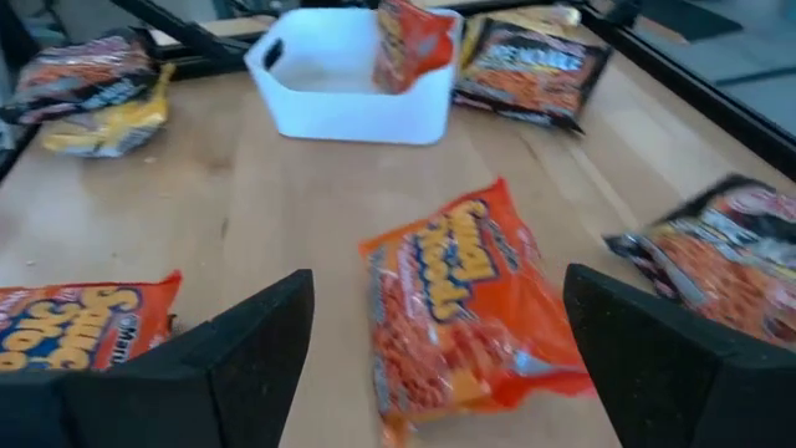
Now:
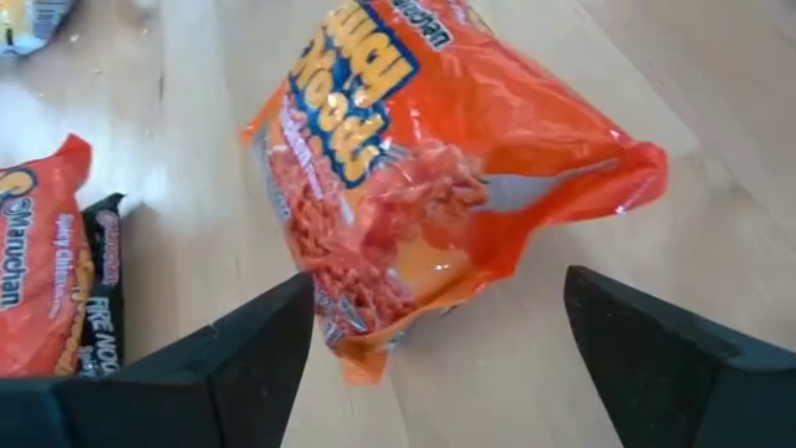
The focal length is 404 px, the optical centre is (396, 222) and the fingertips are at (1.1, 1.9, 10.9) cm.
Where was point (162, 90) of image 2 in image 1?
[224, 232]
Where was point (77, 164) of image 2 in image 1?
[171, 292]
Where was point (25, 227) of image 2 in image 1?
[129, 340]
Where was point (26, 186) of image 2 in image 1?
[132, 303]
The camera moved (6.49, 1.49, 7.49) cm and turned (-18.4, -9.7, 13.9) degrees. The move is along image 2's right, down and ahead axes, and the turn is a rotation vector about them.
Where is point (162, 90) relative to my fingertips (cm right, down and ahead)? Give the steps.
In image 1: (224, 232)
Lens distortion: small
Corrected for the turn = (224, 232) rotated by (18.4, 9.7, -13.9) degrees = (288, 136)
Parallax in x = 288 - 162 = 126 px
Pixels from centre = 288 - 396 = -108 px
Depth = (focal length × move right - pixels from centre × move ahead) / parallax = (404 × 6.49 - (-108) × 7.49) / 126 = (2621.96 - (-808.92)) / 126 = 3430.88 / 126 = 27.2 cm
Right of the camera ≈ -16.0 cm
Down from the camera ≈ -9.0 cm
From the fingertips = (right, down, depth) - fingertips = (-16.0, -9.0, 27.2) - (1.1, 1.9, 10.9) = (-17.1, -10.9, 16.3) cm
If I closed now, would that point be between the fingertips? no
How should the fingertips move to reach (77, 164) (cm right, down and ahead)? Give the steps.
In image 1: (171, 292)
Lens distortion: small
Corrected for the turn = (171, 292) rotated by (18.4, 9.7, -13.9) degrees = (263, 201)
Parallax in x = 263 - 77 = 186 px
Pixels from centre = 263 - 396 = -133 px
Depth = (focal length × move right - pixels from centre × move ahead) / parallax = (404 × 6.49 - (-133) × 7.49) / 186 = (2621.96 - (-996.17)) / 186 = 3618.13 / 186 = 19.5 cm
Right of the camera ≈ -15.6 cm
Down from the camera ≈ -2.8 cm
From the fingertips = (right, down, depth) - fingertips = (-15.6, -2.8, 19.5) - (1.1, 1.9, 10.9) = (-16.7, -4.7, 8.6) cm
If I closed now, would that point be between the fingertips? no
